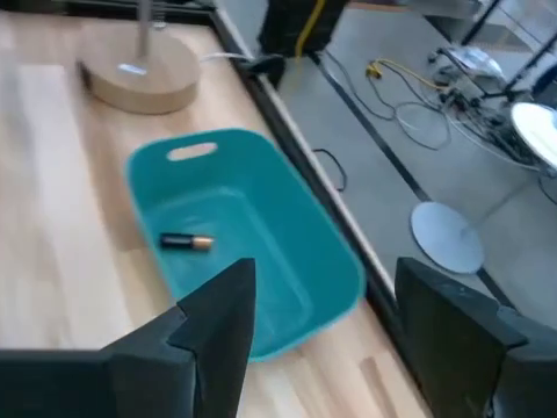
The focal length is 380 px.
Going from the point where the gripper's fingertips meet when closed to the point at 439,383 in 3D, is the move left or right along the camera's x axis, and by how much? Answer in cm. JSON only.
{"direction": "right", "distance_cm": 2.2}

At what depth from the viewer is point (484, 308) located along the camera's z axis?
2.86 inches

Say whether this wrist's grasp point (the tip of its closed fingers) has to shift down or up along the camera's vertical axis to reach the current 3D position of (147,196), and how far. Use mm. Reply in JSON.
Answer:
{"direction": "up", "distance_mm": 31}

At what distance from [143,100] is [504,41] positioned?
4176 millimetres

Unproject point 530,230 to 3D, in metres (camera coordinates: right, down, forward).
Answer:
(1.510, 0.128, 2.202)

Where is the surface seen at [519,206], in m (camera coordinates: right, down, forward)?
(1.513, -0.018, 2.317)

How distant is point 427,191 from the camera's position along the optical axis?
6.873 feet

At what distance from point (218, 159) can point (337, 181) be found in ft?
5.049

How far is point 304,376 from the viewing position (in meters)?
0.333

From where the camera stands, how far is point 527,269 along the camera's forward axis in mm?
1962

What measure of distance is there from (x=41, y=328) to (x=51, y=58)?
1.108 feet

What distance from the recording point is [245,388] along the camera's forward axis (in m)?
0.311

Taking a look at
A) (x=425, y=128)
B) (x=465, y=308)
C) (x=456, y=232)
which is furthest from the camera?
(x=425, y=128)

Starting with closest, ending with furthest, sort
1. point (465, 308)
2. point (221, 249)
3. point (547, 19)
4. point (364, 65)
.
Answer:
point (465, 308) → point (221, 249) → point (364, 65) → point (547, 19)

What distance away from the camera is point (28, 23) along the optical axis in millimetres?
484

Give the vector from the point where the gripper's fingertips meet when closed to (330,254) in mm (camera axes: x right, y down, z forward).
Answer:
(34, 23, 236)

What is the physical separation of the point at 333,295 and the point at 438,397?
0.858ft

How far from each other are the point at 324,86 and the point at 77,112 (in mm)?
2141

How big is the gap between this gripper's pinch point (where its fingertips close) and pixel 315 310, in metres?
0.261

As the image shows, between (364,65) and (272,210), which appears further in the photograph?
(364,65)

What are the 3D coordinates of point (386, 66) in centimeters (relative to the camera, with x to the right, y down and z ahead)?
(83.5, -109.3, 287.5)

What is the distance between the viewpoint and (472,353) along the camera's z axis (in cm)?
6.8

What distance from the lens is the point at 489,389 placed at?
0.208 feet

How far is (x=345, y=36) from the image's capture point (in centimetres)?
292.8

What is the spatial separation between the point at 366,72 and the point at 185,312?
2.880 m

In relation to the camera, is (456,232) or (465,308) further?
(456,232)
